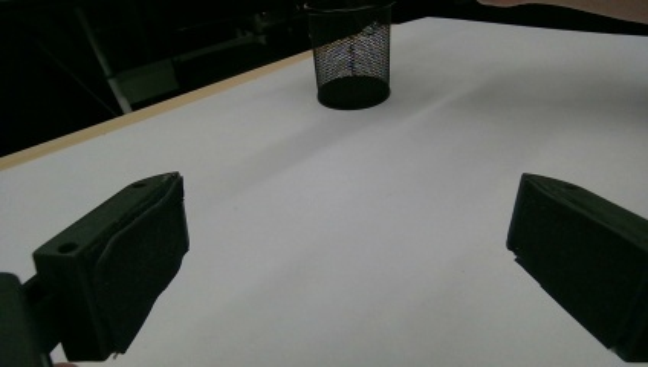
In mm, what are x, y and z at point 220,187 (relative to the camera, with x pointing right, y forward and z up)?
(-84, 270, -3)

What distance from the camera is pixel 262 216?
23.9cm

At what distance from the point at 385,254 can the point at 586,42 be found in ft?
1.61

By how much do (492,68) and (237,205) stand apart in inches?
14.45

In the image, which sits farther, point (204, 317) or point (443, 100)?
point (443, 100)

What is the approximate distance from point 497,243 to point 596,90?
0.27m

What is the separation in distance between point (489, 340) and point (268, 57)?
1275mm

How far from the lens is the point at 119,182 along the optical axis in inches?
11.39

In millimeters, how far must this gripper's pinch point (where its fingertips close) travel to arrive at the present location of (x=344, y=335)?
89

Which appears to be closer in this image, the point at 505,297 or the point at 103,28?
the point at 505,297

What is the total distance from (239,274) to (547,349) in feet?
0.53

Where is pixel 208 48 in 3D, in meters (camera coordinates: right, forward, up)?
(-0.484, 1.383, 0.568)

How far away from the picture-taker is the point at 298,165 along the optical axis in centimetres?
28.5

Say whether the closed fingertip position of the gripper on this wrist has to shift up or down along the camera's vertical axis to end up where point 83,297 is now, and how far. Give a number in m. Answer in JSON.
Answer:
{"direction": "down", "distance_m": 0.018}

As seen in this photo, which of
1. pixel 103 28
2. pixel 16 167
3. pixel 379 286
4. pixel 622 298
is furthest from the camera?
pixel 103 28

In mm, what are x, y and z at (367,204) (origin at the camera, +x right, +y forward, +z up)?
(31, 238, -15)

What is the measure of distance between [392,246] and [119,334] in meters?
0.16

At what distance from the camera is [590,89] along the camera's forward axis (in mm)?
346

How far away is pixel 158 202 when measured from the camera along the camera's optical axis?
0.08 m

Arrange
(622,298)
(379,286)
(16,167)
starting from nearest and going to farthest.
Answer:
(622,298) < (379,286) < (16,167)

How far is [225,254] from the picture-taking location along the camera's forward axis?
0.21 m

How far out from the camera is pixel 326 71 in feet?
1.13

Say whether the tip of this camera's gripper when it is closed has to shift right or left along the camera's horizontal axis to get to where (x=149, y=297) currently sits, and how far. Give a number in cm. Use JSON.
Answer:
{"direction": "left", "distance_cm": 4.9}

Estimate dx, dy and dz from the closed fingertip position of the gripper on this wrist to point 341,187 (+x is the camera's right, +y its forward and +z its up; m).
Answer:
(0.003, 0.144, -0.001)

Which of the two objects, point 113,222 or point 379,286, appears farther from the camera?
point 379,286

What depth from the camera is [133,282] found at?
69 mm

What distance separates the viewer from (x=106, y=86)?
1491mm
